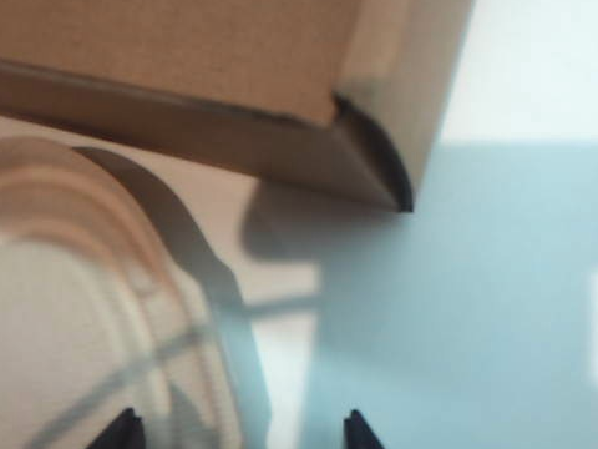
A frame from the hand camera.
camera to pixel (280,172) distance pls
(in centimeters) Digits only. 10.7
Estimate the distance between the camera and the table located at (541,326). (in centimeters) Digits only. 10.7
From this vantage point, how far off is the lid located at (79,326)? (in centimeters) Digits only. 12.9
